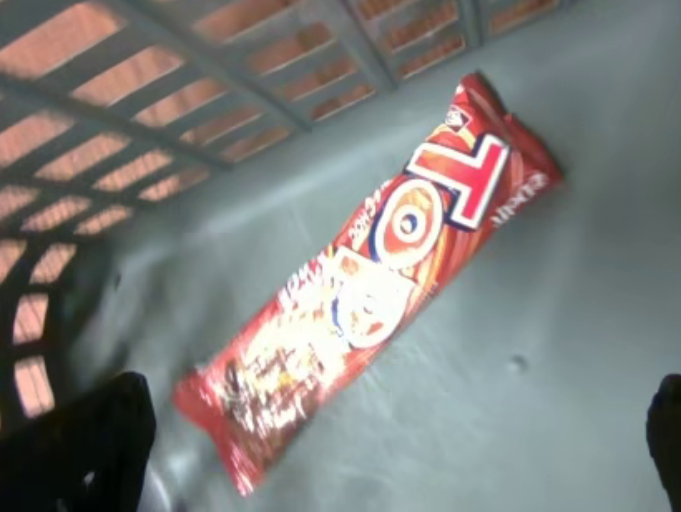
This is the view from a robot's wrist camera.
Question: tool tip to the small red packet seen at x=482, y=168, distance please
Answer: 5.0 inches

